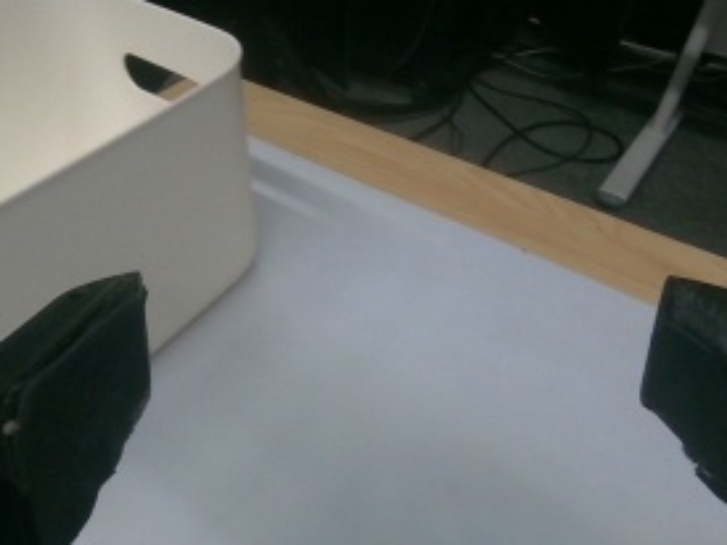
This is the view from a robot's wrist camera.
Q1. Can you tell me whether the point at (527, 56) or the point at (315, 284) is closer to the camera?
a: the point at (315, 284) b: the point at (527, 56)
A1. a: the point at (315, 284)

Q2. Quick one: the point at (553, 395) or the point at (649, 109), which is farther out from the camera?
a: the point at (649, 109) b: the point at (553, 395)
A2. a: the point at (649, 109)

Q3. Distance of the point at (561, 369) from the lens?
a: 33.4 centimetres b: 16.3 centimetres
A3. a: 33.4 centimetres

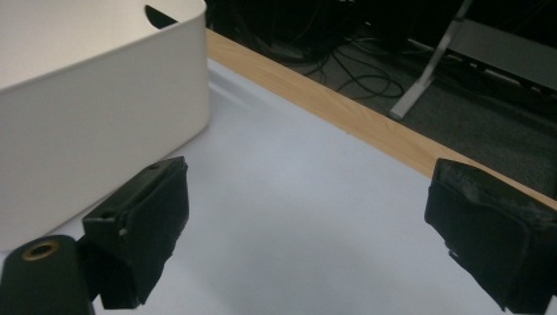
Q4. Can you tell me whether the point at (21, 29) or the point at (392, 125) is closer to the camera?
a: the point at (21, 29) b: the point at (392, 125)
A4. a: the point at (21, 29)

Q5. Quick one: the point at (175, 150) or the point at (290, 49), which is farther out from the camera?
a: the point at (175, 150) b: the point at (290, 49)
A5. b: the point at (290, 49)

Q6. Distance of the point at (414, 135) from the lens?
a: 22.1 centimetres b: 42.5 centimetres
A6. b: 42.5 centimetres

